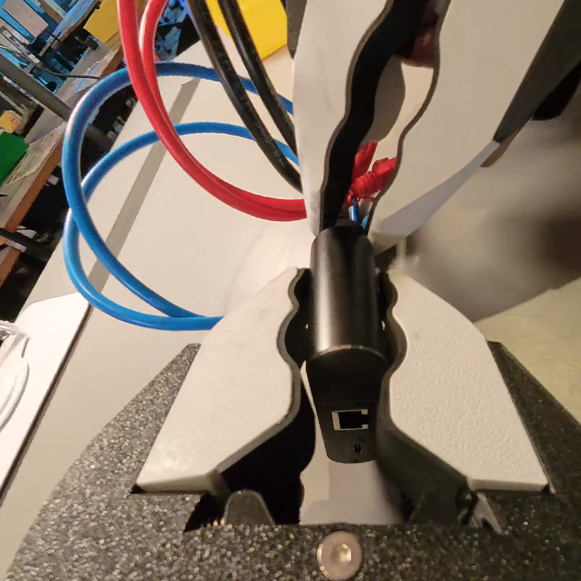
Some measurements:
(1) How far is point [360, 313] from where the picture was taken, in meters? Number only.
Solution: 0.098
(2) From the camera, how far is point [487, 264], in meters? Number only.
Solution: 0.154
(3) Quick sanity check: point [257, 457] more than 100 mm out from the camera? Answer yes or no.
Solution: No
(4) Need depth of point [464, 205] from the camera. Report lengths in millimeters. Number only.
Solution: 176
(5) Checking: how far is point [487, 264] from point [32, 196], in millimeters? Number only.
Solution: 1779
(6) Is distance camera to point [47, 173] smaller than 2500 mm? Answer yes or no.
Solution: Yes
